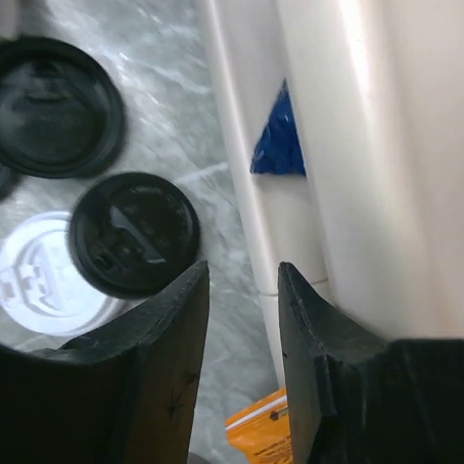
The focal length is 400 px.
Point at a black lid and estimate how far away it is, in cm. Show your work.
Location: (134, 224)
Edges: (81, 274), (183, 194)
Apparent size = √((183 − 81)² + (274 − 194)²) = 130 px
Real size ≈ 8.5 cm
Distance from the camera = focal length × real size / apparent size = 400 × 8.5 / 130 = 26.2 cm
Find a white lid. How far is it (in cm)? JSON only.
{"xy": [41, 290], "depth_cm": 27.1}
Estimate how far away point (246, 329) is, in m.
0.318
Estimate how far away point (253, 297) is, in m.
0.318
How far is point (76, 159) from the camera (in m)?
0.279
